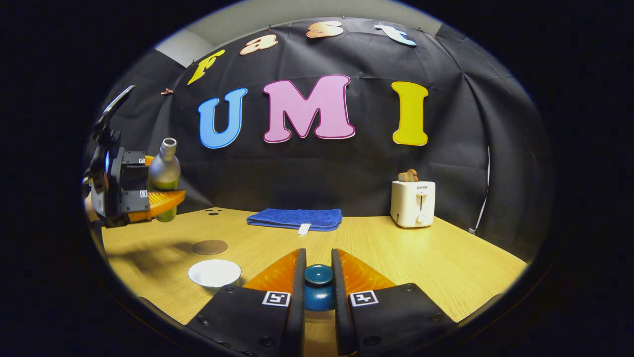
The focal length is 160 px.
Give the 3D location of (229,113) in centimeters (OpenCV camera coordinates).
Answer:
(-47.1, -42.2, 67.7)

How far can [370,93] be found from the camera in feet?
1.737

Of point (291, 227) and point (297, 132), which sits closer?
point (291, 227)

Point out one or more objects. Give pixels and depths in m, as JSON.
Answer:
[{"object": "blue teacup lid", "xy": [318, 286], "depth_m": 0.092}]

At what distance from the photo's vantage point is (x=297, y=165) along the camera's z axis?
0.685m

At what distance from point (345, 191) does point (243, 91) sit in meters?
0.777

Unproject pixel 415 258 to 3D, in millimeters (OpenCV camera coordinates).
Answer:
(213, 185, 260)

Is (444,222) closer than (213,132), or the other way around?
(444,222)

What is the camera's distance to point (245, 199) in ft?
2.567

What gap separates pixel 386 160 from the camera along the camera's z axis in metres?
0.603

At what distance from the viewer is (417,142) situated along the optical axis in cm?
54.0

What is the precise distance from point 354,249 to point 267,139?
0.608 m

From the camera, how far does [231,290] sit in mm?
57

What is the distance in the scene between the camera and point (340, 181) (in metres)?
0.669

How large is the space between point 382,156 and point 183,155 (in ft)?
4.032

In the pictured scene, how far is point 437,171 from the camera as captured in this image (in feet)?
1.760

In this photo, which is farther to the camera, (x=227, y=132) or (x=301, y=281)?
(x=227, y=132)

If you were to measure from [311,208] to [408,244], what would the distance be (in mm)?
474
